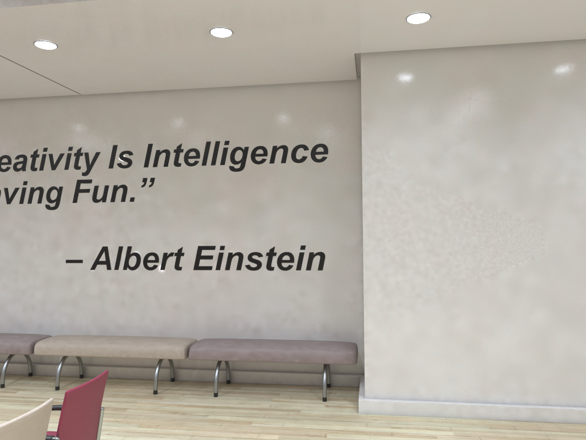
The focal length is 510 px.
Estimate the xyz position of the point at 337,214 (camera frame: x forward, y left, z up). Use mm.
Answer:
(5883, -514, 68)

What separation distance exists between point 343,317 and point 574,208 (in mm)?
2624

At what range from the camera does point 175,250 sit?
617 cm

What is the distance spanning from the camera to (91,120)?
6392mm

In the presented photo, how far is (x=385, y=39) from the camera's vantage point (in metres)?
4.63

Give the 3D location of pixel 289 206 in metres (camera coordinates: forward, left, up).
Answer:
(5.97, 0.04, 0.16)

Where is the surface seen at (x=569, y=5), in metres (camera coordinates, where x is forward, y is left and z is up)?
(3.98, -2.16, 1.68)

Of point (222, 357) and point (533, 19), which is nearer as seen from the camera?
point (533, 19)

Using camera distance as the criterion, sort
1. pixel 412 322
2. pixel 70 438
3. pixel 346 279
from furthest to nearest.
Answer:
pixel 346 279 → pixel 412 322 → pixel 70 438

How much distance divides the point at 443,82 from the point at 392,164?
92cm

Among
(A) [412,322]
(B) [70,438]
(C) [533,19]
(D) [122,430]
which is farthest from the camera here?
(A) [412,322]

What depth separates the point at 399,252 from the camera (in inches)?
194

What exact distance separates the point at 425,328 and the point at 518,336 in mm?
849

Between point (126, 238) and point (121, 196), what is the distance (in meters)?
0.52

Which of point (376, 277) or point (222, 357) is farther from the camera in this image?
point (222, 357)

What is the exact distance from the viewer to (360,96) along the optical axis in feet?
19.3

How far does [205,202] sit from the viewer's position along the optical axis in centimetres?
613

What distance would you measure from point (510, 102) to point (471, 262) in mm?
1556

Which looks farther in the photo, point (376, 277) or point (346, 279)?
point (346, 279)

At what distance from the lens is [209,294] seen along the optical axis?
20.0ft

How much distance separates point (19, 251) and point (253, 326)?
10.5 ft

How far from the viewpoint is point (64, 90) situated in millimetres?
6153

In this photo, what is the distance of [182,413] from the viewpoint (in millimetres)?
4923
